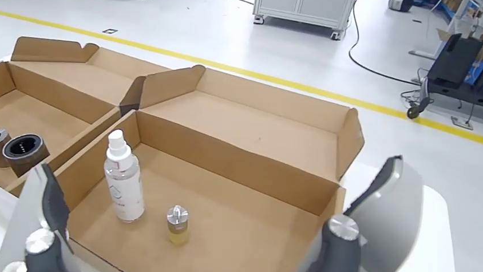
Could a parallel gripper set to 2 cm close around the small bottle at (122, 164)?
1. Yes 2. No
2. No
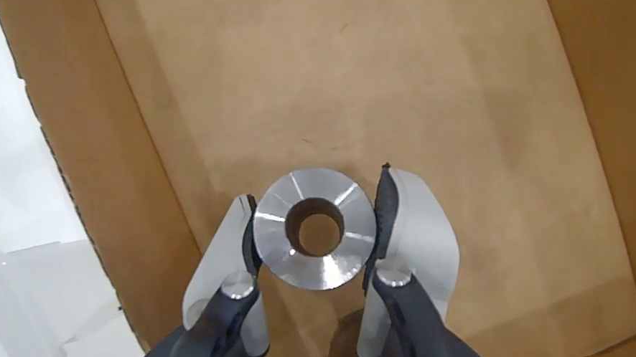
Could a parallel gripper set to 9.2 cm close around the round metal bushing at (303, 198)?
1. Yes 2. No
1. Yes
